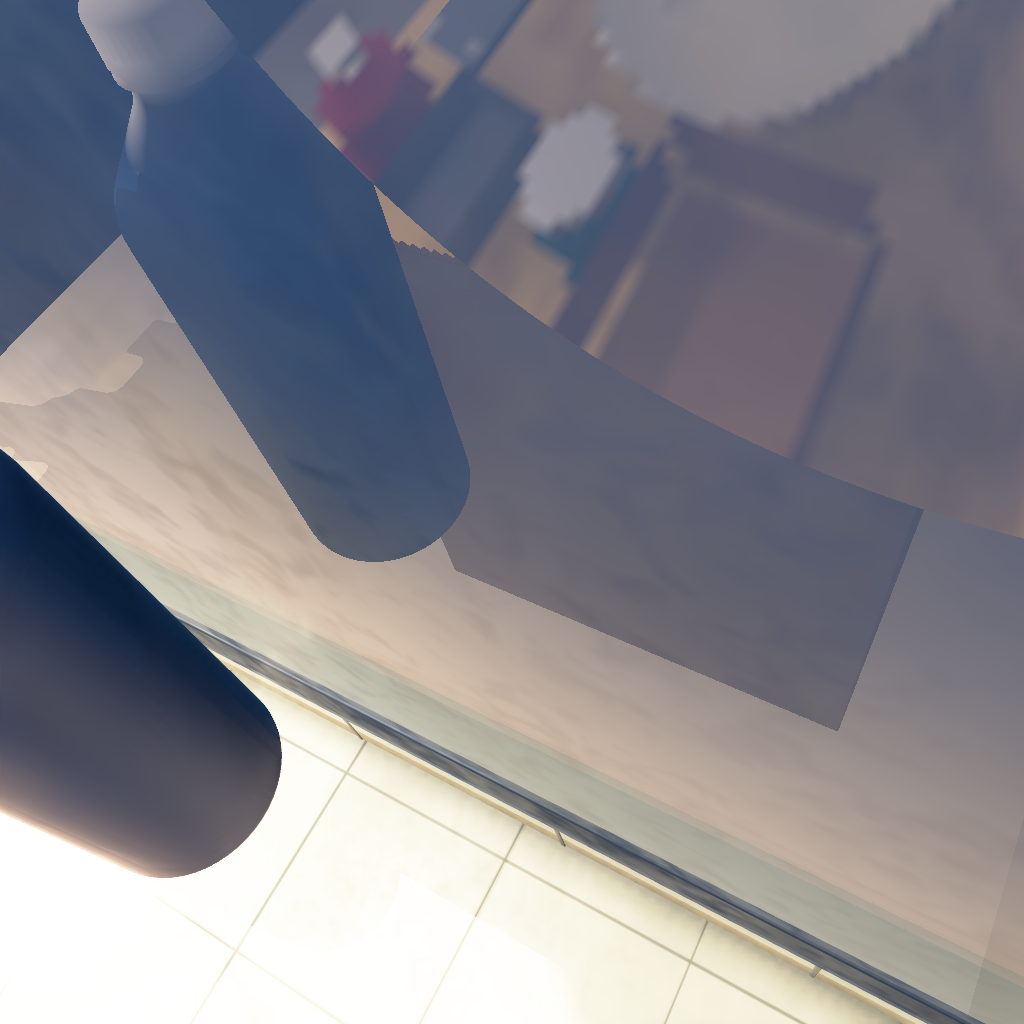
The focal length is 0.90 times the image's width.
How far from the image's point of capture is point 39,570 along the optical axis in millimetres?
266

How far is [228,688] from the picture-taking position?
0.38 m

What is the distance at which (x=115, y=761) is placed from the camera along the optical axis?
316mm

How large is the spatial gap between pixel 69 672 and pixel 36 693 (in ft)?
0.04

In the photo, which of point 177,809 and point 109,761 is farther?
point 177,809

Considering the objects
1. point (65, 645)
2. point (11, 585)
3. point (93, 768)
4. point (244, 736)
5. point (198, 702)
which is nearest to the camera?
point (11, 585)

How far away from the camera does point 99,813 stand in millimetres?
331

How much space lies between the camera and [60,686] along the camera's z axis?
281 millimetres

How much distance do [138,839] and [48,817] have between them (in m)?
0.04

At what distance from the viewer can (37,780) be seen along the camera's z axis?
29.9cm

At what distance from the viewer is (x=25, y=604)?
261 millimetres

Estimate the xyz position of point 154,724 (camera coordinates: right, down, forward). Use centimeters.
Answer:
(-12.3, 7.3, 32.5)

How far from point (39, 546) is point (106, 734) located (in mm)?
74

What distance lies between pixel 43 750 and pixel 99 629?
0.04 meters

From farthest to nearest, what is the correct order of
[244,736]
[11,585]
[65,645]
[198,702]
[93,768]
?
1. [244,736]
2. [198,702]
3. [93,768]
4. [65,645]
5. [11,585]

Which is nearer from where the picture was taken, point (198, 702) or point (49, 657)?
point (49, 657)

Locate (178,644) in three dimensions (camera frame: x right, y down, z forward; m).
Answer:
(-0.122, 0.048, 0.344)

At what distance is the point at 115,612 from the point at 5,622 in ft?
0.15

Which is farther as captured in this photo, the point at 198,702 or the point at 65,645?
the point at 198,702

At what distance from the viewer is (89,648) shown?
0.946 ft

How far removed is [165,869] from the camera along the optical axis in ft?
1.28

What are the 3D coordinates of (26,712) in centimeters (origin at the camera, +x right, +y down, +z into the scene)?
(-14.2, 5.9, 27.5)
